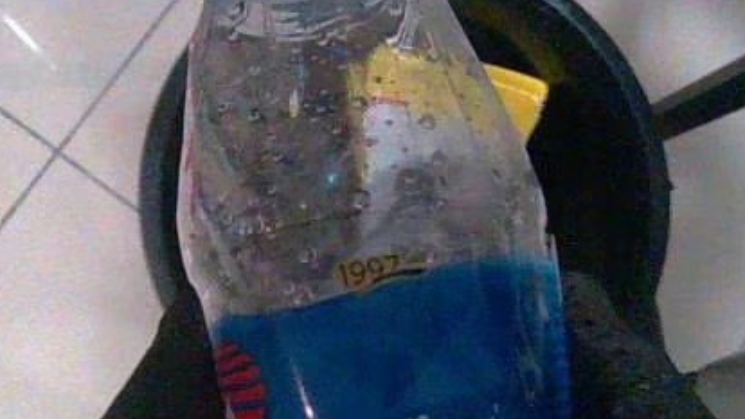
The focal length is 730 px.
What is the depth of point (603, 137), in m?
0.381
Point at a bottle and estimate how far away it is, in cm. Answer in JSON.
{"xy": [368, 254], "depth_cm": 7.2}
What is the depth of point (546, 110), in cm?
41.1
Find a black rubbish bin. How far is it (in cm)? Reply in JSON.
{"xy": [596, 146], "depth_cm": 38.7}
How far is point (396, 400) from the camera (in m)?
0.067
